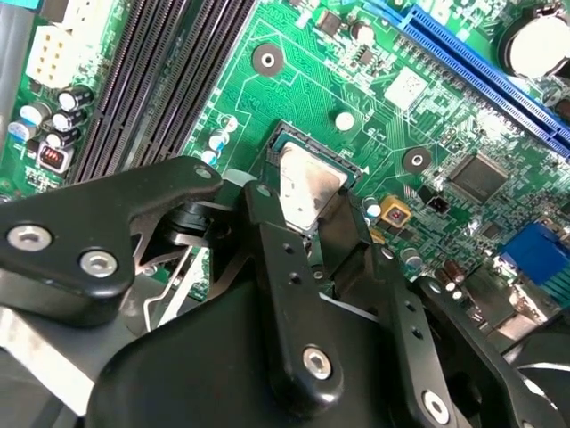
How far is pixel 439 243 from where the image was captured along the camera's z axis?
0.173m

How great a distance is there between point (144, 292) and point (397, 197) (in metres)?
0.147

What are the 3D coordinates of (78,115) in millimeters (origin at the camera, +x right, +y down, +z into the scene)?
(-81, -38, 139)

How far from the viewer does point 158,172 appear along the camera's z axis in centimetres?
9.7

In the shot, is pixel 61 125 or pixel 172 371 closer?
pixel 172 371

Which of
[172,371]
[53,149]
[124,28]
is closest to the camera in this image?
[172,371]

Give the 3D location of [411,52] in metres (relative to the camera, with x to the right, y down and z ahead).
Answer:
(0.048, -0.060, 0.131)

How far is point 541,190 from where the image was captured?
0.519 ft

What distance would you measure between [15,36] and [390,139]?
0.516ft

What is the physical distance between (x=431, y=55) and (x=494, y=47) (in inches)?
0.91

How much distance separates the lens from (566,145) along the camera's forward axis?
137 mm

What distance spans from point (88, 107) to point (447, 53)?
5.48 inches

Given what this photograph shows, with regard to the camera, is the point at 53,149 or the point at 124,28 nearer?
the point at 124,28

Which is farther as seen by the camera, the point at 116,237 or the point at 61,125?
the point at 61,125

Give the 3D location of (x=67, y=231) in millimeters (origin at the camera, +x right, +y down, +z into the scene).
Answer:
(-41, 4, 66)

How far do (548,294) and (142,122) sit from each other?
0.187 m

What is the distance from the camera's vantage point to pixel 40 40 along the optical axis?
0.397 feet

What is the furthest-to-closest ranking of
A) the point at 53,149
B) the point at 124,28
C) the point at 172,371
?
the point at 53,149 > the point at 124,28 > the point at 172,371

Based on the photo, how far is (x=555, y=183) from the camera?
0.156 m

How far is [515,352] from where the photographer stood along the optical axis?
137mm

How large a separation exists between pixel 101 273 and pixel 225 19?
3.87 inches

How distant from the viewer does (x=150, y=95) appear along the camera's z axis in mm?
136

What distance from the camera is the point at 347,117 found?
14.1 cm
